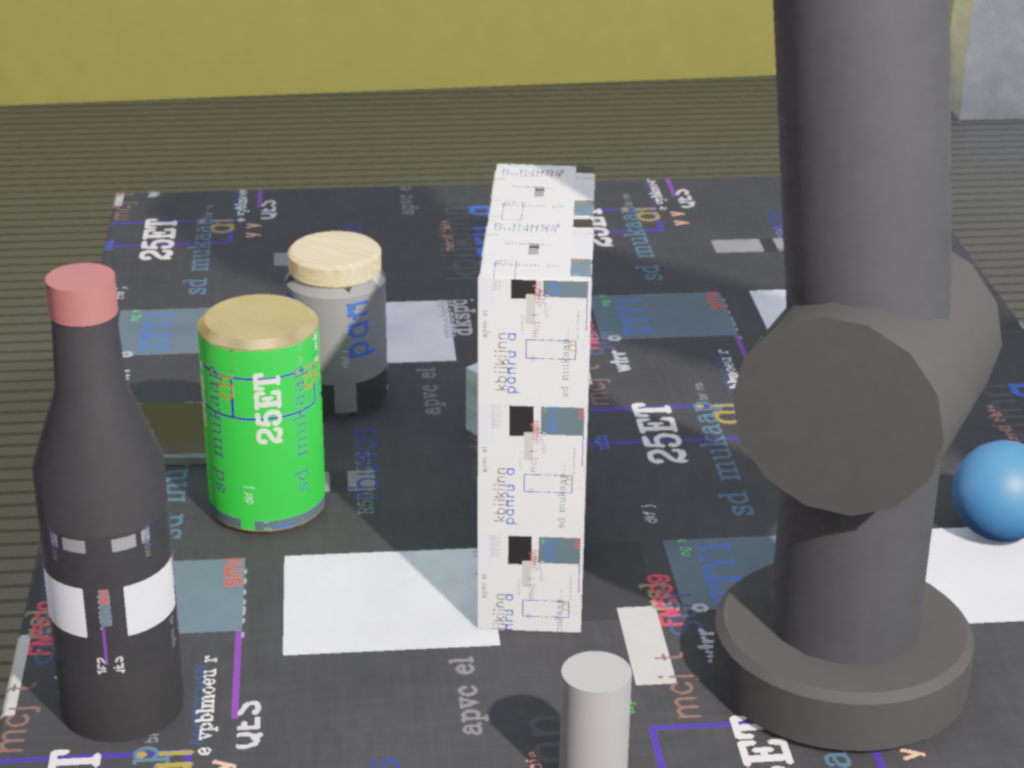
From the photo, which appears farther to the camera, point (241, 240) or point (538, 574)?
point (241, 240)

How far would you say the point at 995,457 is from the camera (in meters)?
1.10

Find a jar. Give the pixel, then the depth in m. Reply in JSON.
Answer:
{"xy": [344, 316], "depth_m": 1.207}

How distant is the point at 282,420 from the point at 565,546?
7.13 inches

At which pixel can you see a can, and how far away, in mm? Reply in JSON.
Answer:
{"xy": [262, 412], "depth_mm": 1080}

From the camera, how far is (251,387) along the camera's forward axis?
107.3 centimetres

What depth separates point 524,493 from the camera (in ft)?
3.28

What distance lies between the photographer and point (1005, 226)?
11.690ft

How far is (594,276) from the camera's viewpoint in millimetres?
1438

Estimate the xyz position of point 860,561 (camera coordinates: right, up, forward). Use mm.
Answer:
(163, -83, 928)

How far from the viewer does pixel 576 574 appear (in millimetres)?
1020

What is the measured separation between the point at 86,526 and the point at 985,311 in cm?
42.5

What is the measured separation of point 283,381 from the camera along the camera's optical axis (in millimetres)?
1076

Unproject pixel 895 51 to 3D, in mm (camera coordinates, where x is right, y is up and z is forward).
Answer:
(159, 138, 823)

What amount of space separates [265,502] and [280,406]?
6.0 cm

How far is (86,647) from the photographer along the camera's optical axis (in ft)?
3.04

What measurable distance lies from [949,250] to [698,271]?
1.861 feet

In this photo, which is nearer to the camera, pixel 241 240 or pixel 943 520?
pixel 943 520

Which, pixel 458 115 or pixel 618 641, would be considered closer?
pixel 618 641
